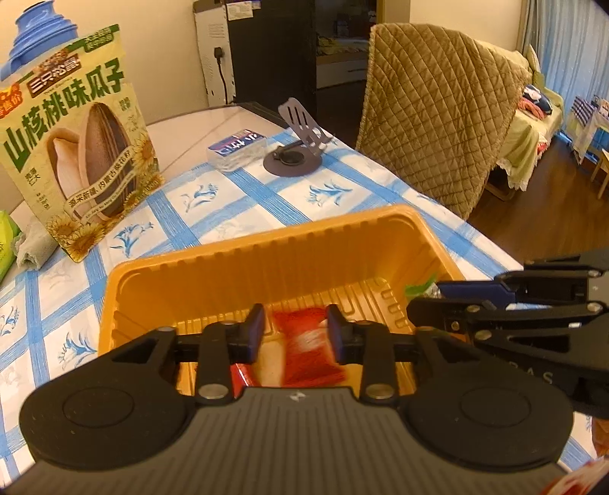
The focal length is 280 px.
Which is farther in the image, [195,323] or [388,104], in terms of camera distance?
[388,104]

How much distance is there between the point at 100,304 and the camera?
0.250 m

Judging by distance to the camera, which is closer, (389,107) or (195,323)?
(195,323)

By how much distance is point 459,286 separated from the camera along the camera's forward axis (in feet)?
0.494

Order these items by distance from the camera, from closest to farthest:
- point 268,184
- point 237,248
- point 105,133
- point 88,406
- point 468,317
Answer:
point 88,406 < point 468,317 < point 237,248 < point 105,133 < point 268,184

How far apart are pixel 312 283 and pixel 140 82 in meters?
0.946

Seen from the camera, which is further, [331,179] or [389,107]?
[389,107]

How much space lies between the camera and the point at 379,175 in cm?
38.0

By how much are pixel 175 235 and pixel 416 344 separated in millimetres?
300

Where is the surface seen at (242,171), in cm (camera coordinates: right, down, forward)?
(-7.9, -9.9, 39.7)

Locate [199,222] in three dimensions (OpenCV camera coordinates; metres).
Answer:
(-0.118, -0.022, 0.329)

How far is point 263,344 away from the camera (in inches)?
8.83

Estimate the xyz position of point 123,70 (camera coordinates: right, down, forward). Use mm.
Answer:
(-210, -206, 249)

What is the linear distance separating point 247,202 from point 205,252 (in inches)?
5.96

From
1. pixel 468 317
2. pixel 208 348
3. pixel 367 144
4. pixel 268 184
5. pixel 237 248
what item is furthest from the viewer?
pixel 367 144

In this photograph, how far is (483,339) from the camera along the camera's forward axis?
8.8 cm

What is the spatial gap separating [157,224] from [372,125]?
0.656m

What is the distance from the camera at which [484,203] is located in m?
1.461

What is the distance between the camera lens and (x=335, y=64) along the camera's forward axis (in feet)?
8.710

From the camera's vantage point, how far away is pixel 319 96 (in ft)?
8.578

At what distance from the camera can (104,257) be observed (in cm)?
29.5

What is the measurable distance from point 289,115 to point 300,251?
208 millimetres

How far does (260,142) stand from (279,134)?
78 millimetres
